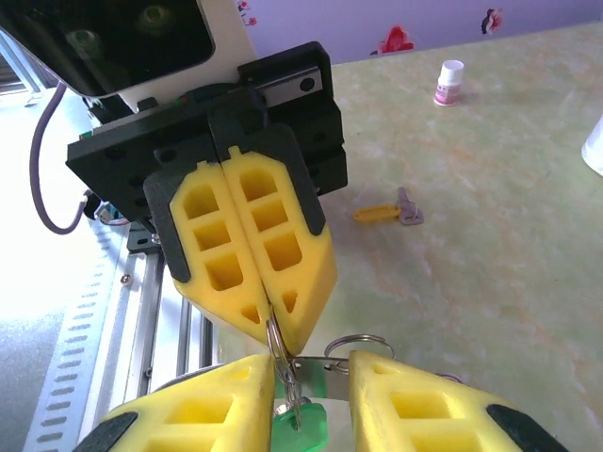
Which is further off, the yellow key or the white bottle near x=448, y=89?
The white bottle sits farther back.
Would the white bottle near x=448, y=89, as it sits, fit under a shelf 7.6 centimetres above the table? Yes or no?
yes
